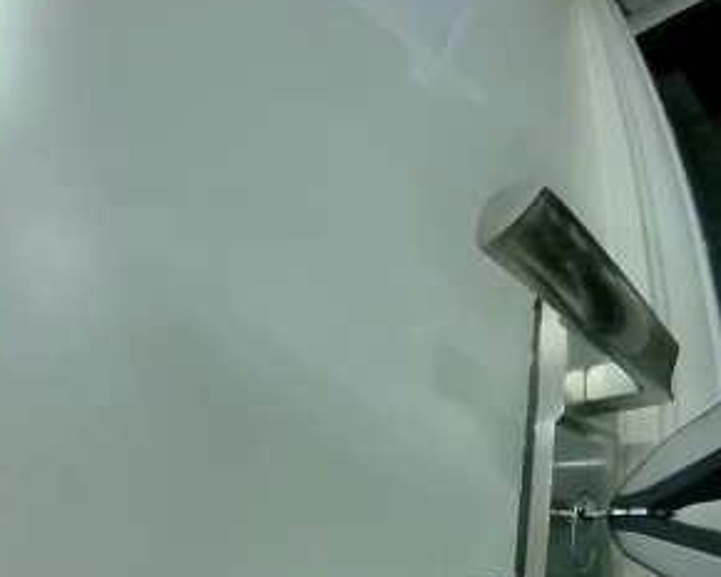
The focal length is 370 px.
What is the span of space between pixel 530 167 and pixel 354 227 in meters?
0.159

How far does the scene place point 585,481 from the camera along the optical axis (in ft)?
0.457

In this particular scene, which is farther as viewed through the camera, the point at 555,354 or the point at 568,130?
the point at 568,130

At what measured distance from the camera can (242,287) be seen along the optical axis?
0.124 m

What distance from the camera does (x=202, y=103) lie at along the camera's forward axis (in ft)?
0.472

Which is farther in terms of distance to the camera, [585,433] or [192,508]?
[585,433]

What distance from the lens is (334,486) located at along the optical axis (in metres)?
0.109

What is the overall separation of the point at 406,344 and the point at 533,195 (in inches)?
2.87

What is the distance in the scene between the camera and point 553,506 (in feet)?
0.416

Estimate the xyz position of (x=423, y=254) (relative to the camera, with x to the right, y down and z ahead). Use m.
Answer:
(0.027, -0.015, 0.166)

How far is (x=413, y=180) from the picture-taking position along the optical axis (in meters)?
0.181

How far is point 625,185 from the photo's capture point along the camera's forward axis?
289mm

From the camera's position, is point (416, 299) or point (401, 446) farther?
point (416, 299)

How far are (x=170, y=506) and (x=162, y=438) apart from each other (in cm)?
1.8

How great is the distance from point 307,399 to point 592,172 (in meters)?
0.326

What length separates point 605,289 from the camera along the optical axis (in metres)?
0.103

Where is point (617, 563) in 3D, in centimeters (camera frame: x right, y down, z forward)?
(12.7, 13.9, 12.6)

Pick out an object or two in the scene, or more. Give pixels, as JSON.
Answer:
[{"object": "white door panel", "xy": [140, 264]}]
